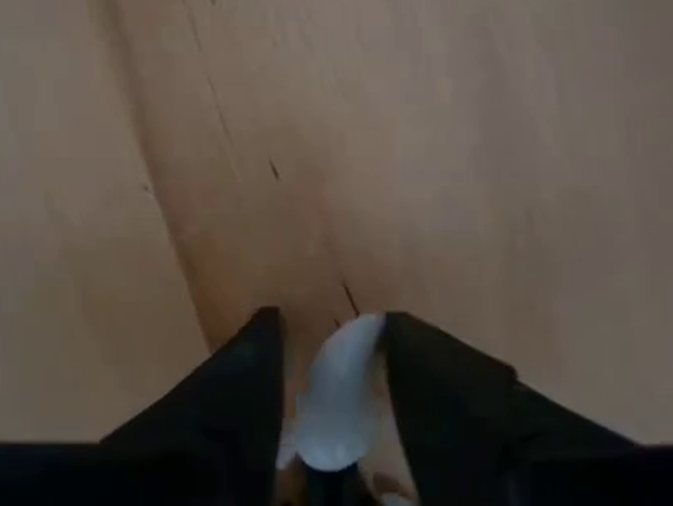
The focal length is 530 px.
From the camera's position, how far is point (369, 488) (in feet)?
0.351

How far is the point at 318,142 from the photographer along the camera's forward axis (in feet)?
0.315

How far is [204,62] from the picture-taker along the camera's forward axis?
9.0 centimetres

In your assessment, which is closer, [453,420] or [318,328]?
[453,420]

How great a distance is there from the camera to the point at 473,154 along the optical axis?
0.101 meters

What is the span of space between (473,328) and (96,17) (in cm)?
9.0

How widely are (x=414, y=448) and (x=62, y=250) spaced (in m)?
0.072

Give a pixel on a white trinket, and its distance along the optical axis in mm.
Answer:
[334,397], 99 mm

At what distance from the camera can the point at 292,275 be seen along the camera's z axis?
0.324ft

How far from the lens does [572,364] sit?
0.366 ft

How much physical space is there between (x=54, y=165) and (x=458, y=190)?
0.242ft

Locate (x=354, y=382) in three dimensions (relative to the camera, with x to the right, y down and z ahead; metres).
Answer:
(0.003, 0.024, 0.100)

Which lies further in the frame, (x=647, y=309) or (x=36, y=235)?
(x=647, y=309)

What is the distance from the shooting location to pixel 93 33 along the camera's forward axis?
0.087 m

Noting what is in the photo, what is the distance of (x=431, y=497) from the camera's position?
0.286 ft

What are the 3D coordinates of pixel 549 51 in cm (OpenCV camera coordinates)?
(4.0, -3.7, 10.0)
